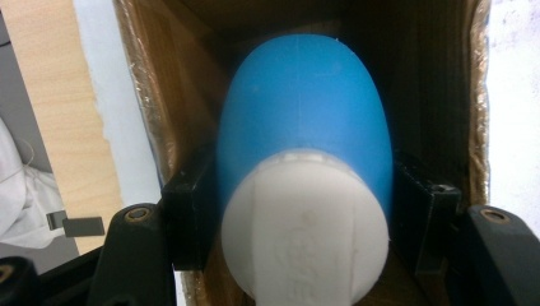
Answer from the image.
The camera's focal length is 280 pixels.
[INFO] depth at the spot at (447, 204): 7.1cm
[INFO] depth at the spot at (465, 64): 8.6cm
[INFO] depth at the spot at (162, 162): 7.5cm
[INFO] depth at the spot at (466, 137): 9.1cm
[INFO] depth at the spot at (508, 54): 22.1cm
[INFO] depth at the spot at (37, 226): 103.5cm
